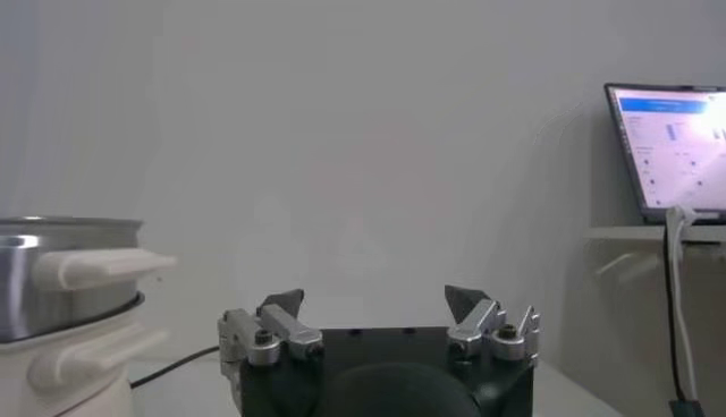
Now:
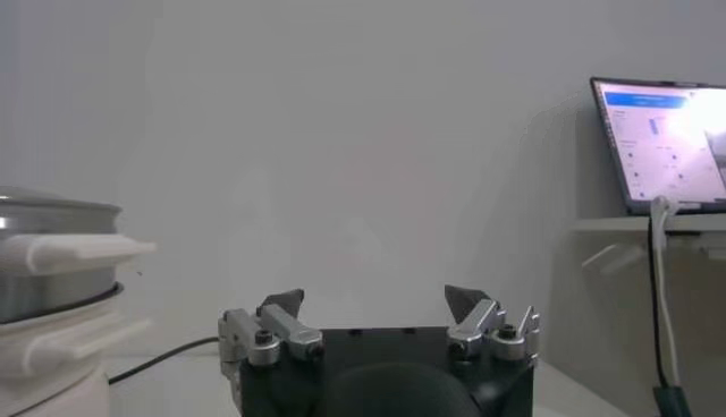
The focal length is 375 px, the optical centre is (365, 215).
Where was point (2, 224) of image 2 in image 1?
[35, 243]
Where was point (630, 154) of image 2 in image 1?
[646, 161]
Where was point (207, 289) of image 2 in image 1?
[223, 295]
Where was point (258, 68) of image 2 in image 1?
[272, 79]
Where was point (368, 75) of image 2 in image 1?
[380, 84]
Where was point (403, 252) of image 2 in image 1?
[415, 259]
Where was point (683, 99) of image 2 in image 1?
[702, 103]
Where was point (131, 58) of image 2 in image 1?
[150, 72]
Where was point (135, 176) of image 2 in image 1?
[154, 185]
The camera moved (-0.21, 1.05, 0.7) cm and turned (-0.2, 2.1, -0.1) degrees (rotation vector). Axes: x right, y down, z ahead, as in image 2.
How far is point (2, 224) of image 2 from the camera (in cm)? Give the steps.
In image 1: (35, 243)
Lens distortion: small
With the camera's turn undone = (35, 243) rotated by (0.2, -2.1, 0.1) degrees = (10, 242)
Parallax in y = 242 - 224 = 18 px
Pixels from centre = 242 - 215 = 27 px
Depth = (focal length * move down - pixels from centre * move ahead) / parallax = (375 * 1.05 - 27 * 0.7) / 18 = (393.75 - 18.9) / 18 = 374.85 / 18 = 20.8 cm
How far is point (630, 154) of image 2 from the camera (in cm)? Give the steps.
In image 1: (646, 161)
Lens distortion: small
With the camera's turn undone = (646, 161) rotated by (0.2, -2.1, 0.1) degrees = (625, 162)
Parallax in y = 162 - 154 = 8 px, too small to triangulate
Depth by eye ~ 58.8 cm
